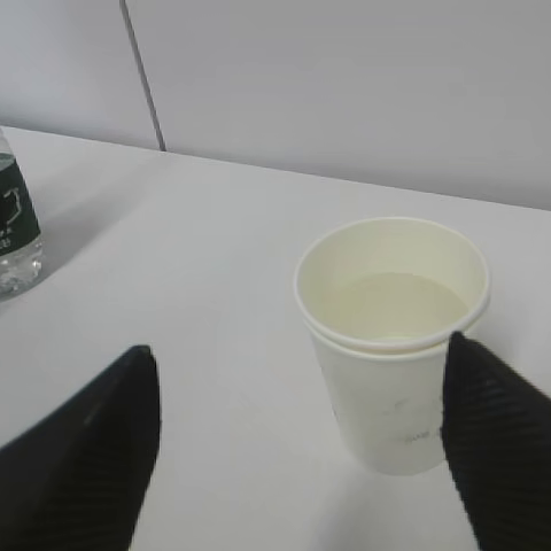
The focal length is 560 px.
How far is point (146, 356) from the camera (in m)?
0.110
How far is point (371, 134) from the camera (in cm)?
42.6
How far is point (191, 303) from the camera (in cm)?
34.1
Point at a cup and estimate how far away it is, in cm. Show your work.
Position in the image: (386, 286)
Endpoints: (346, 444), (412, 218)
Span in the image = √((412 - 346)² + (444 - 218)²) = 235 px
Actual span ≈ 9.8 cm
Distance = focal length · actual span / span in the image = 560 · 9.8 / 235 = 23.4 cm
